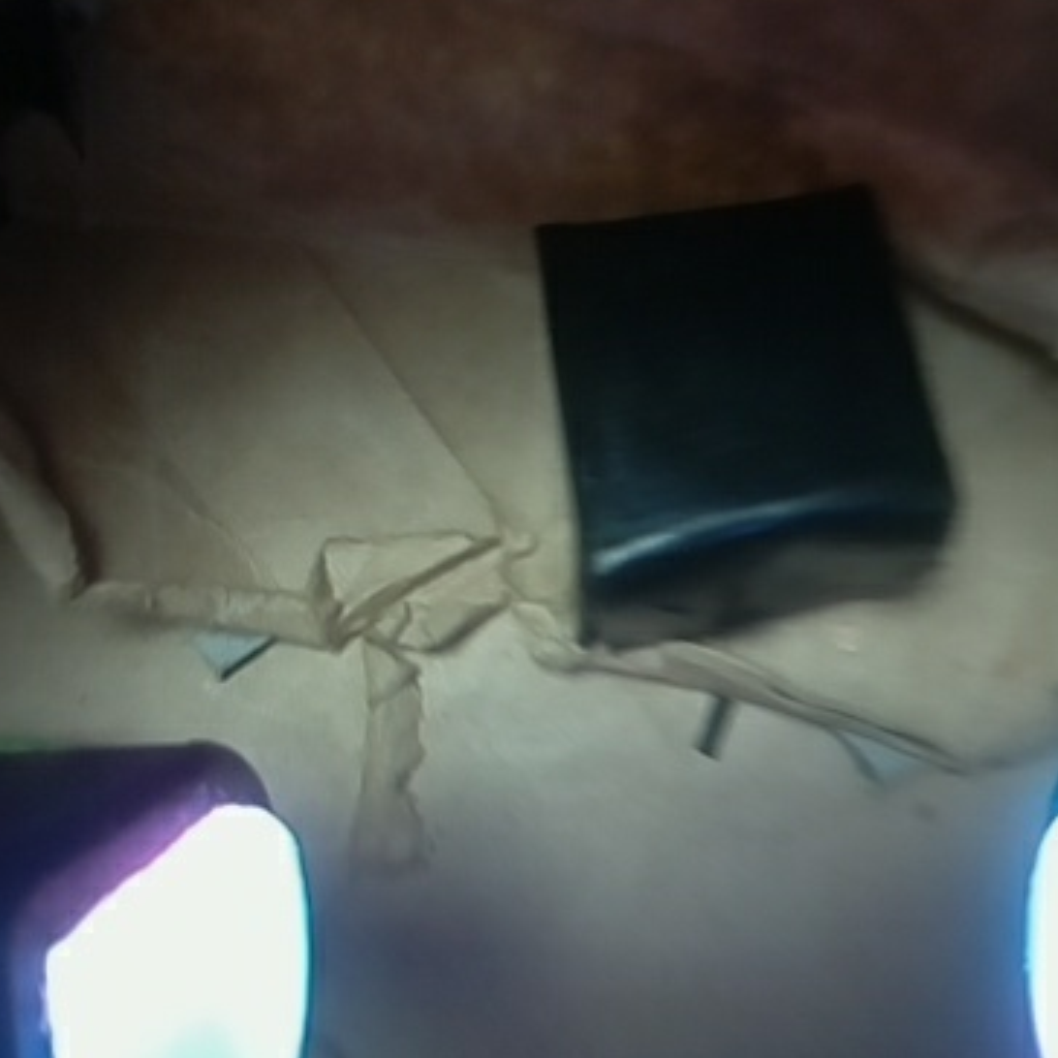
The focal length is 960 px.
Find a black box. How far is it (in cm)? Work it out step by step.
Position in the image: (760, 469)
Edge pixels: (564, 438), (925, 394)
Apparent size = sqrt((925 - 564)^2 + (438 - 394)^2) = 364 px
True size: about 4.0 cm
Depth = focal length * true size / apparent size = 960 * 4.0 / 364 = 10.5 cm
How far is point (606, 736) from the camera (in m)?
0.113
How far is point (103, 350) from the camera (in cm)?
12.3
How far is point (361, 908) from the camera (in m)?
0.105
